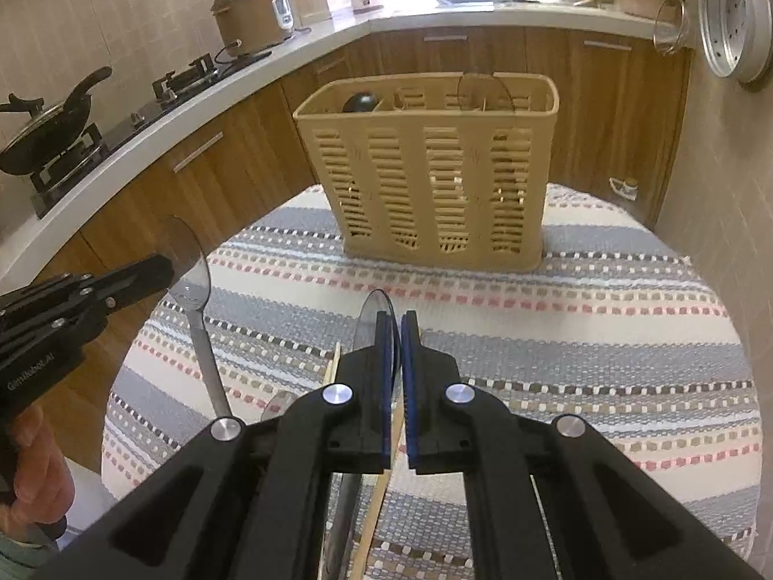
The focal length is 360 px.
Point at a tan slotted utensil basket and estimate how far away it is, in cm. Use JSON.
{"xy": [422, 179], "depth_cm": 25.0}
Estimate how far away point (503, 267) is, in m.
0.292
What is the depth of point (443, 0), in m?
1.232
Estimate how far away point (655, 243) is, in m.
0.274
